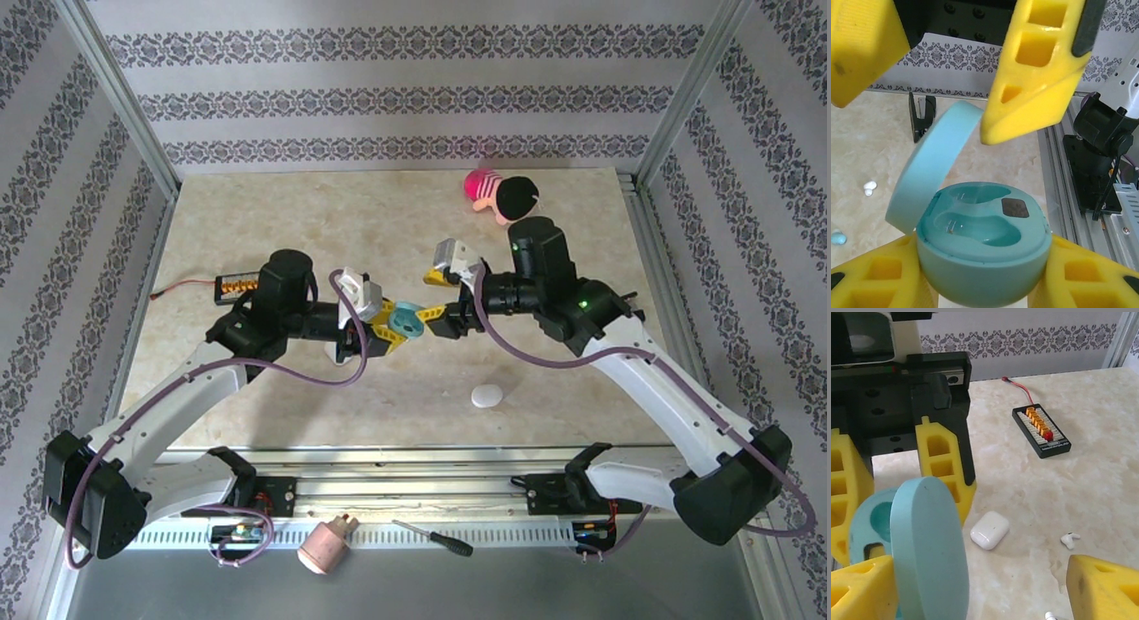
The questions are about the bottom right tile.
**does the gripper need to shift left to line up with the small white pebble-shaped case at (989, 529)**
No.

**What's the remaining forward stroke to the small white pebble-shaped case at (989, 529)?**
Approximately 258 millimeters.

